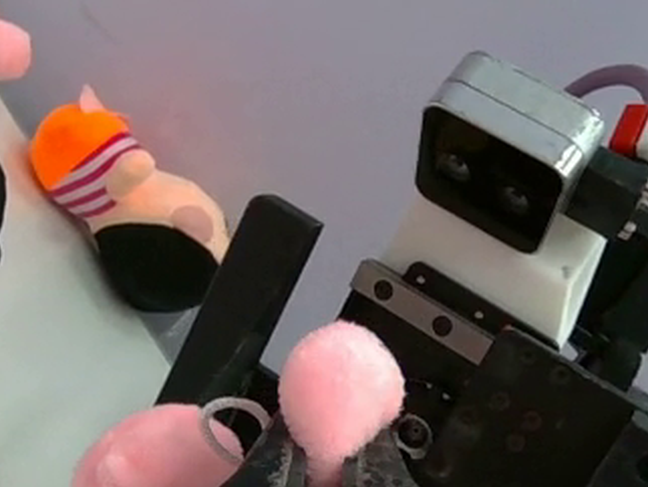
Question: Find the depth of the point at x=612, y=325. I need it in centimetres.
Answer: 27.2 centimetres.

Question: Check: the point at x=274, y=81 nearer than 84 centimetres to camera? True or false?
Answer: True.

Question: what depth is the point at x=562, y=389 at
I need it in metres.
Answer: 0.203 metres.

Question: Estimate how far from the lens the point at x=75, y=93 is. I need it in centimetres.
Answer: 65.5 centimetres.

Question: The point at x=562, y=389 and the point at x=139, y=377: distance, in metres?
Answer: 0.423 metres.

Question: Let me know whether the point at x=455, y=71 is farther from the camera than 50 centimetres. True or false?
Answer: False.

